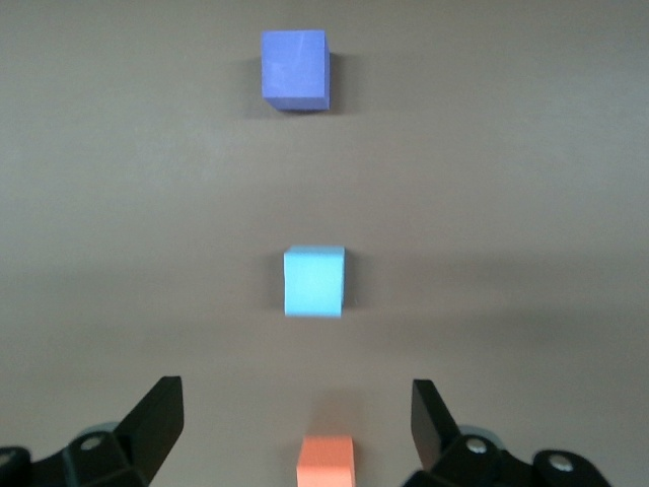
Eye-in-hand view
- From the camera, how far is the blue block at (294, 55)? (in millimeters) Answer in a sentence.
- The distance from the camera to the blue block at (294, 55) is 366 mm.
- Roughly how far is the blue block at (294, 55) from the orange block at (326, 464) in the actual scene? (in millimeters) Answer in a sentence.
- The direct distance between the blue block at (294, 55) and the orange block at (326, 464) works out to 435 mm.
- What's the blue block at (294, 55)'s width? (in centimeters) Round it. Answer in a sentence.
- The estimated width of the blue block at (294, 55) is 6 cm.
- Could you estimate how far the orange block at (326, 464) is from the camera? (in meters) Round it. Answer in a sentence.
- The camera sees the orange block at (326, 464) at a depth of 0.44 m.
